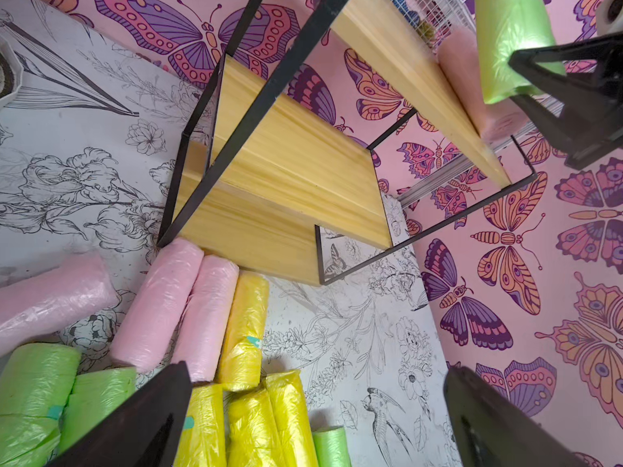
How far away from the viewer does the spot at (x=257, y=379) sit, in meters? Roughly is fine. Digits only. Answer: 0.35
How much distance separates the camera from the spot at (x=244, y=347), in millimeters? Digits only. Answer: 348
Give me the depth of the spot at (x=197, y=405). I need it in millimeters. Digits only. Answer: 295
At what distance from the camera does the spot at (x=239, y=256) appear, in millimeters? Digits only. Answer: 439
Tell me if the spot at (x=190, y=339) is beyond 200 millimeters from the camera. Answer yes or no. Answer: yes
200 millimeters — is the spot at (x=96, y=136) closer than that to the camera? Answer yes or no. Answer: no
